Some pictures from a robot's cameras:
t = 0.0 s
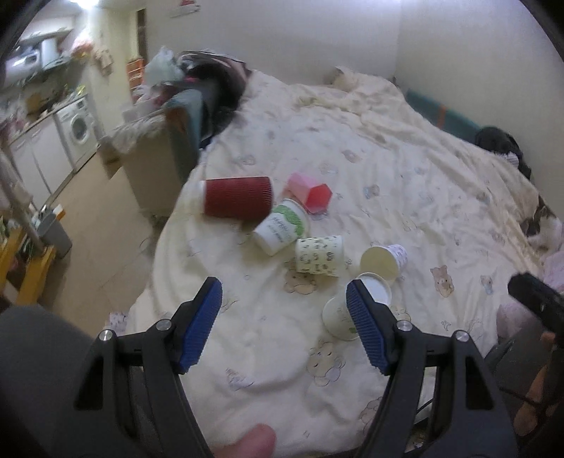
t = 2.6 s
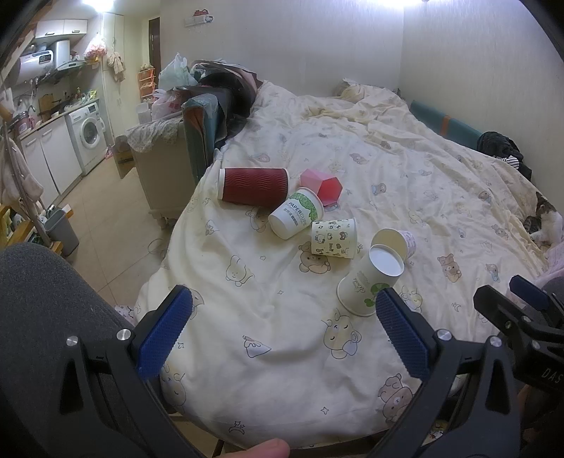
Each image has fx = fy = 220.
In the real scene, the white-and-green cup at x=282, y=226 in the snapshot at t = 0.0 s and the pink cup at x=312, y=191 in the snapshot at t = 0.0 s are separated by 118mm, point to point.
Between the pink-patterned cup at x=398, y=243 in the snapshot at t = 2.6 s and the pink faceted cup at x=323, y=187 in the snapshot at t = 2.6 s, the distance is 202mm.
